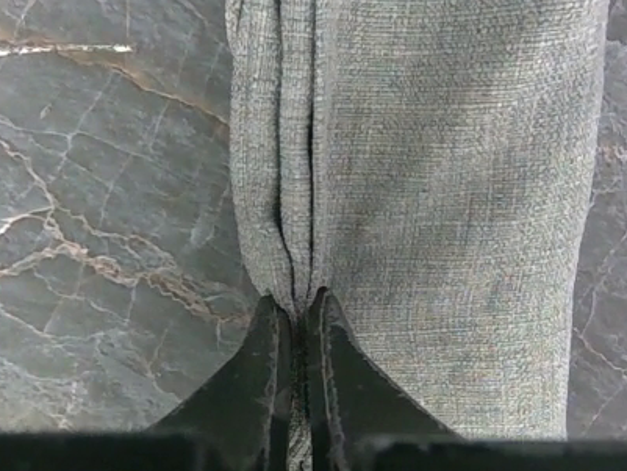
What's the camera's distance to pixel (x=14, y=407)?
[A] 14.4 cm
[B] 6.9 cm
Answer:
A
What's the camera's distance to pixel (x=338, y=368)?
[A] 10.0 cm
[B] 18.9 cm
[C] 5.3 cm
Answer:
A
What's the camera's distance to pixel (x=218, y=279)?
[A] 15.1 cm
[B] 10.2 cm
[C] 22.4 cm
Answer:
A
